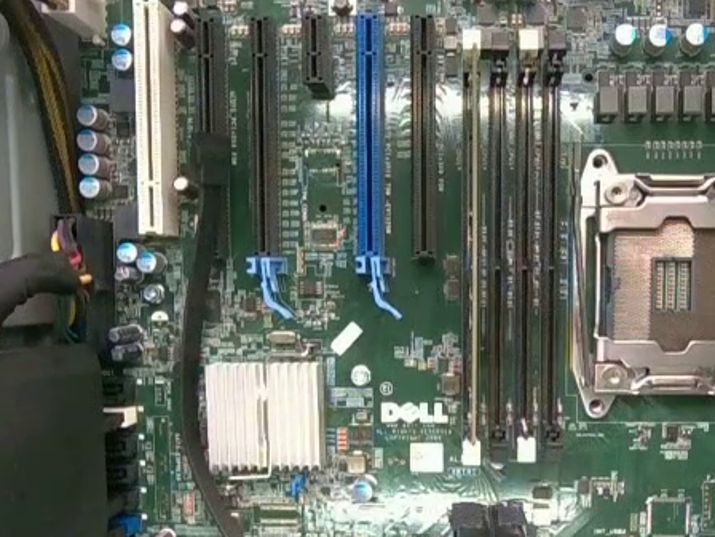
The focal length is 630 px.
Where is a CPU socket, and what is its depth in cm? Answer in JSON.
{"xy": [674, 250], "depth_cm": 24.2}
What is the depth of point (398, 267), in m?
0.249
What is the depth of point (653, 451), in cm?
25.1
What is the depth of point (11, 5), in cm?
21.2
